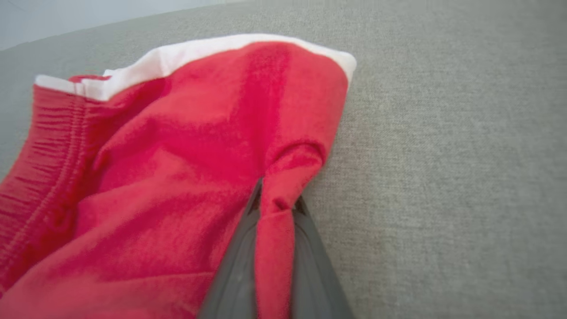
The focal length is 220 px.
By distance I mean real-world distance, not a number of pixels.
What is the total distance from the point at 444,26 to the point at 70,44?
40.9cm

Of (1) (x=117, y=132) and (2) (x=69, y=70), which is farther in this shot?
(2) (x=69, y=70)

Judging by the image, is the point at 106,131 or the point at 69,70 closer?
the point at 106,131

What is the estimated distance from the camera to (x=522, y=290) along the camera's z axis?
0.077m

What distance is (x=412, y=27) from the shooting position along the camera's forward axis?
0.513 feet

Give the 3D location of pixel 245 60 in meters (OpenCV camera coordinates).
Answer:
(-0.018, -0.053, 0.100)

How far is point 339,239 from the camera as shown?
9.6 cm

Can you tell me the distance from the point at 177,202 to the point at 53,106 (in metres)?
0.079

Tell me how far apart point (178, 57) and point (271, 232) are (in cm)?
10.5

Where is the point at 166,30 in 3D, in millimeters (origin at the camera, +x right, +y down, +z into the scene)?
(-124, -153, 221)

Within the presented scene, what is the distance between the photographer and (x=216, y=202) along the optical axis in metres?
0.099

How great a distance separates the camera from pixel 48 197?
0.100 metres

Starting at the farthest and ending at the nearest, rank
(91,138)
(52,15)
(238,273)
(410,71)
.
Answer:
(52,15), (410,71), (91,138), (238,273)

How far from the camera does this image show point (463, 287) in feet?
0.266

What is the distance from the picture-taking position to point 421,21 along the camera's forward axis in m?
0.159

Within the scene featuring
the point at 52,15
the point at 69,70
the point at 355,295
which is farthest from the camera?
the point at 52,15

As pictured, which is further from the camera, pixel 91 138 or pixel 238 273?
pixel 91 138

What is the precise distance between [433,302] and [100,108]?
0.575 ft

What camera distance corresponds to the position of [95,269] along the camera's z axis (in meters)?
0.088

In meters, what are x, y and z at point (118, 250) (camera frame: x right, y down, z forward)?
(-0.073, 0.033, 0.092)

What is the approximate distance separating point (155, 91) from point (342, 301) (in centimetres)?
12.9

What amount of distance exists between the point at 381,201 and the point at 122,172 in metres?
0.131

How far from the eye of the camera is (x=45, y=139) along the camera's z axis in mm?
99
